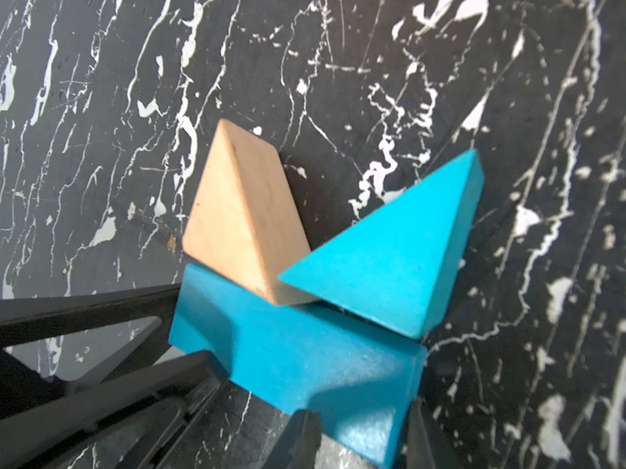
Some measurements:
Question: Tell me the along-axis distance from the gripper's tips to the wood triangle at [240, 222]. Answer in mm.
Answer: The wood triangle at [240, 222] is 23 millimeters ahead.

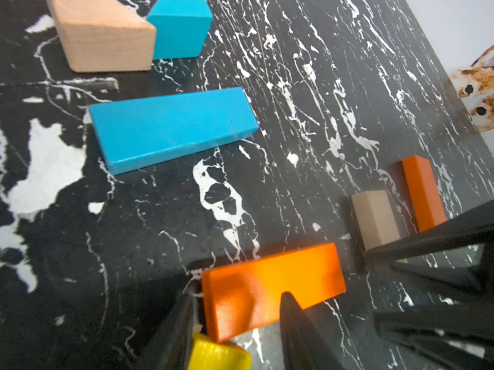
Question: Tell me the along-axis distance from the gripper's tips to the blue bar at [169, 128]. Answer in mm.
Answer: The blue bar at [169, 128] is 50 millimeters ahead.

